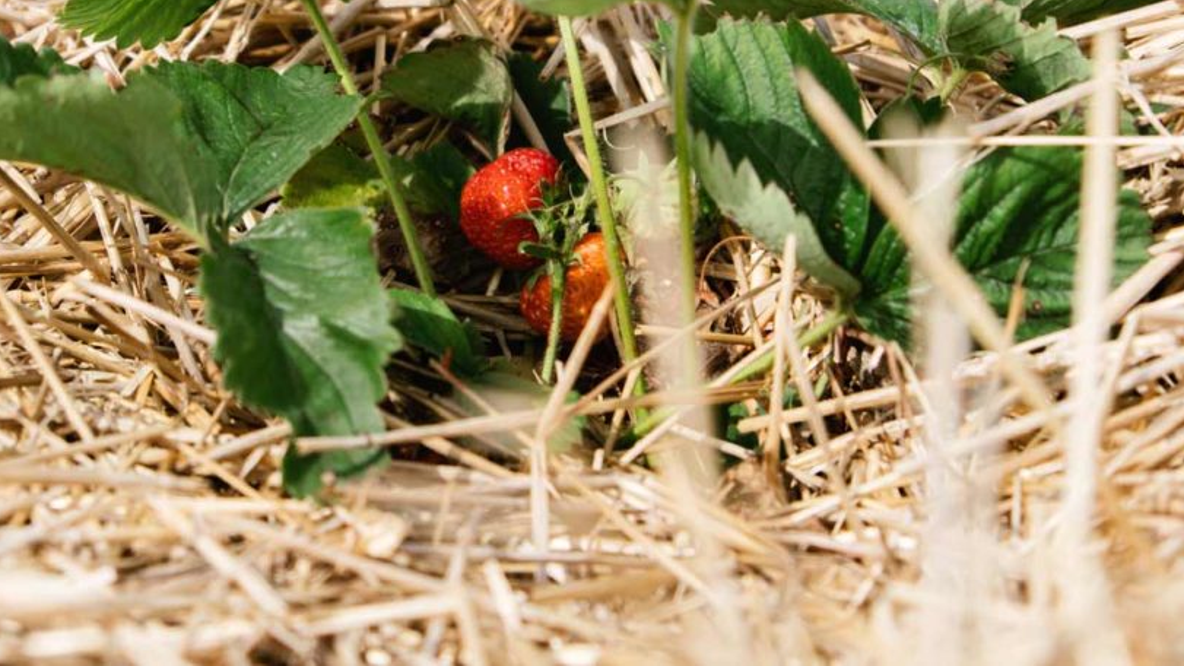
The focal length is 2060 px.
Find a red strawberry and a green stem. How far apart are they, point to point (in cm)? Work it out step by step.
Red strawberry: at (505, 205), depth ≈ 50.5 cm
Green stem: at (602, 199), depth ≈ 47.9 cm
Gap in the image plane ≈ 2.3 cm
Depth gap = 50.5 − 47.9 = 2.6 cm
Straight-line distance = √(gap in the image plane² + depth gap²) = √(2.3² + 2.6²) = 3.5 cm
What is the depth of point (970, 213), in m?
0.46
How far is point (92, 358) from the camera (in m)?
0.49
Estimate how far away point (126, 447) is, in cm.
45.7
